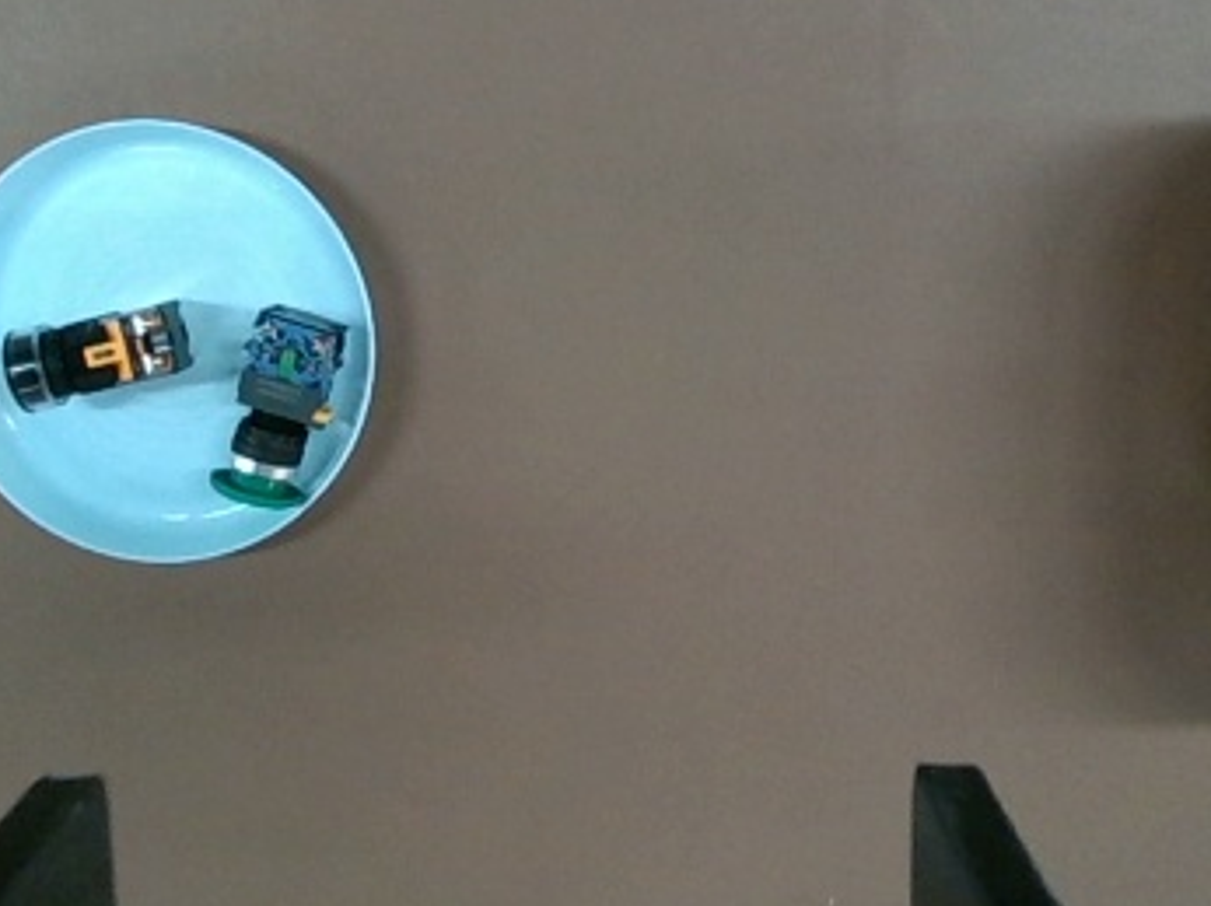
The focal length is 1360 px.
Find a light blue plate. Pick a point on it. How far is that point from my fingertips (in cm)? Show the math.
Where the fingertips would meet: at (521, 797), depth ≈ 16.4 cm
Light blue plate: at (131, 215), depth ≈ 56.9 cm
Ahead = object depth − fingertip depth = 56.9 − 16.4 = 40.5 cm
Right of the fingertips ≈ -18.9 cm
Down from the fingertips ≈ -9.1 cm
Total distance = √(ahead² + right² + down²) = √(40.5² + (-18.9)² + (-9.1)²) = 45.6 cm
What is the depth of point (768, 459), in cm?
57.1
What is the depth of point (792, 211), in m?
0.559
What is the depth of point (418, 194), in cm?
56.5
